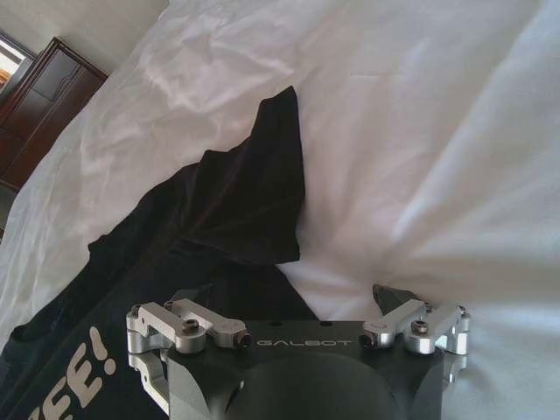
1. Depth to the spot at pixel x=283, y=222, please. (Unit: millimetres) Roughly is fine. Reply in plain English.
The camera is 261 millimeters from the spot at pixel x=283, y=222.
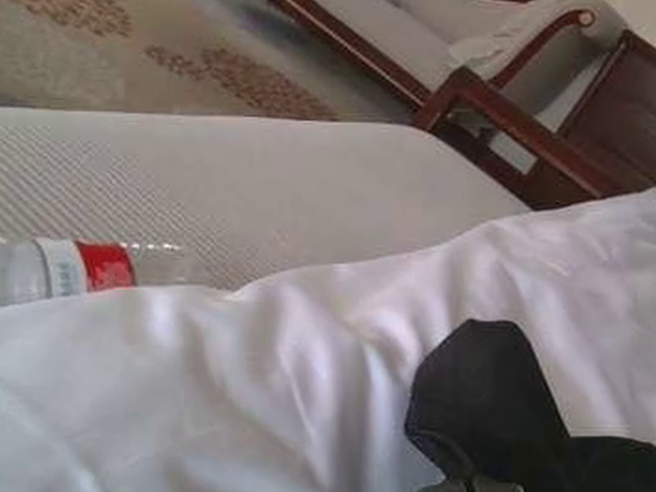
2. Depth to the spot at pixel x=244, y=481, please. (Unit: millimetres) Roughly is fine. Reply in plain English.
The camera is 237 millimeters from the spot at pixel x=244, y=481.
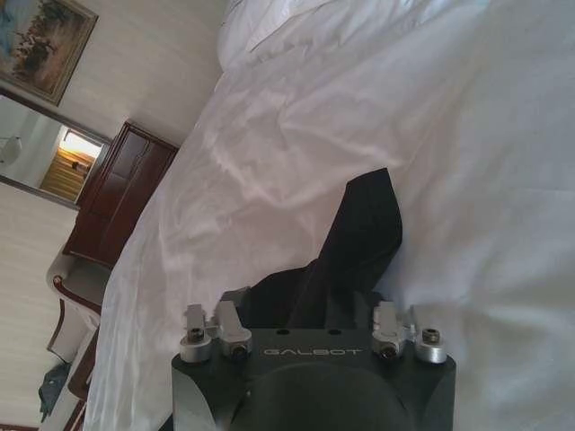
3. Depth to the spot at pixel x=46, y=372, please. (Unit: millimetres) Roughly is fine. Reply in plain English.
The camera is 3434 millimeters from the spot at pixel x=46, y=372.
